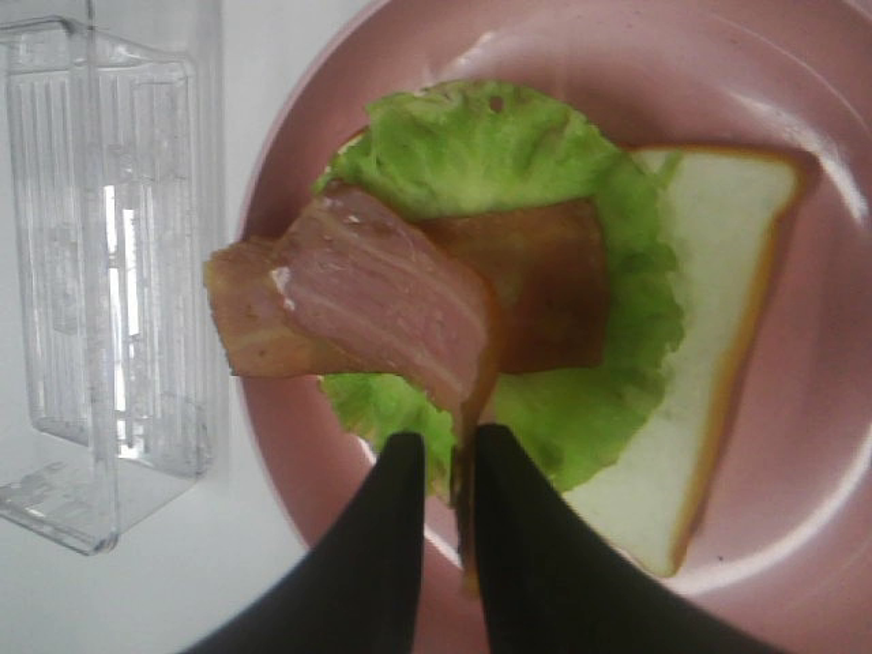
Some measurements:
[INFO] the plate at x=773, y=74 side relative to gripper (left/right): Right
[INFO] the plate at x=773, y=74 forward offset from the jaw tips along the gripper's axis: 6 centimetres
